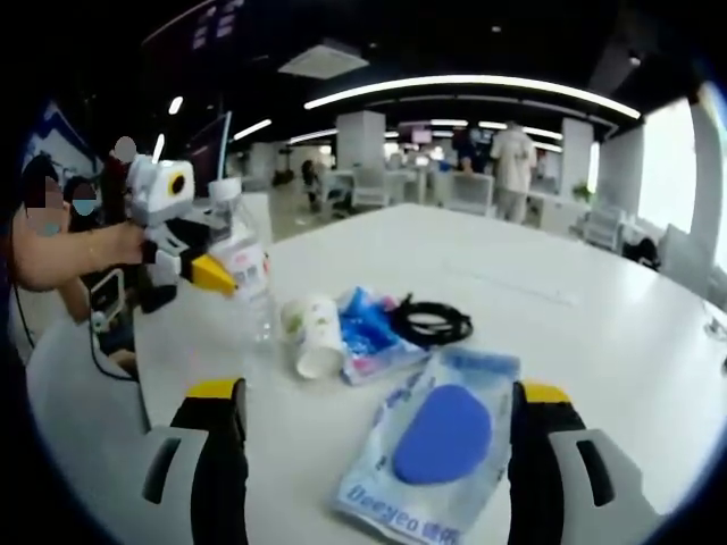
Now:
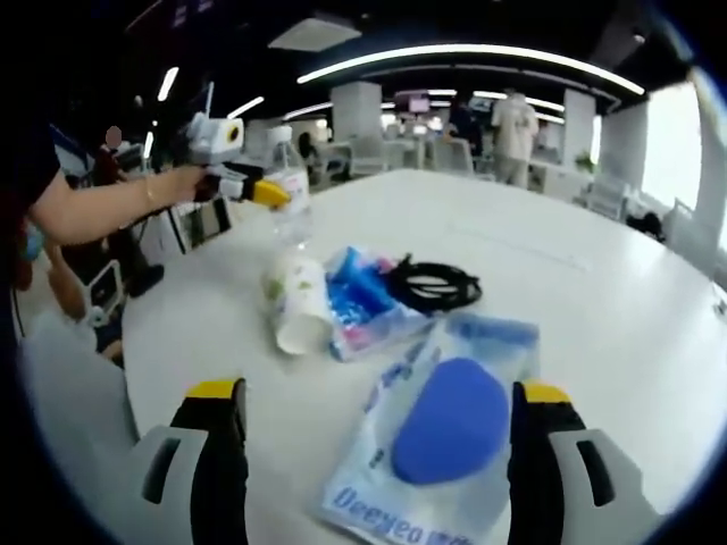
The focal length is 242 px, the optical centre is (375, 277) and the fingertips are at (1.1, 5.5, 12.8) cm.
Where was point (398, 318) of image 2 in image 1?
[400, 351]
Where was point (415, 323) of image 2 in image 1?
[414, 355]
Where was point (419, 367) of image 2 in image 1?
[417, 391]
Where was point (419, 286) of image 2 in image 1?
[419, 324]
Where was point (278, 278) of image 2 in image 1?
[298, 314]
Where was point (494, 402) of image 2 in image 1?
[479, 421]
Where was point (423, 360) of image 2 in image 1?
[420, 386]
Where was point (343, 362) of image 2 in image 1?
[352, 386]
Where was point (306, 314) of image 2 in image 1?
[324, 347]
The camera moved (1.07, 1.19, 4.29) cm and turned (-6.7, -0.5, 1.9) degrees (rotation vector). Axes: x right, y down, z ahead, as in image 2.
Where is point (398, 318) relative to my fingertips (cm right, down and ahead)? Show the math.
Match in image 1: (400, 351)
Lens distortion: small
Without the rotation = (400, 351) rotated by (6.7, 0.5, -1.9) degrees = (403, 320)
Shift in x = 403 - 398 = 5 px, too small to triangulate
Depth ~ 20.7 cm
Right of the camera = (x - centre x) * depth / focal length = (398 - 375) * 20.7 / 242 = 2.0 cm
Down from the camera = (y - centre y) * depth / focal length = (318 - 277) * 20.7 / 242 = 3.5 cm
Offset = (right, down, depth) - fingertips = (2.0, 3.5, 20.7) - (1.1, 5.5, 12.8) = (0.9, -2.0, 7.9) cm
Would the fingertips close on that exact spot? no
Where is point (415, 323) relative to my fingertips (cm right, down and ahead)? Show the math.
Match in image 1: (414, 355)
Lens distortion: small
Without the rotation = (414, 355) rotated by (6.7, 0.5, -1.9) degrees = (417, 324)
Shift in x = 417 - 415 = 2 px, too small to triangulate
Depth ~ 21.7 cm
Right of the camera = (x - centre x) * depth / focal length = (415 - 375) * 21.7 / 242 = 3.6 cm
Down from the camera = (y - centre y) * depth / focal length = (323 - 277) * 21.7 / 242 = 4.1 cm
Offset = (right, down, depth) - fingertips = (3.6, 4.1, 21.7) - (1.1, 5.5, 12.8) = (2.5, -1.4, 8.9) cm
Would the fingertips close on that exact spot? no
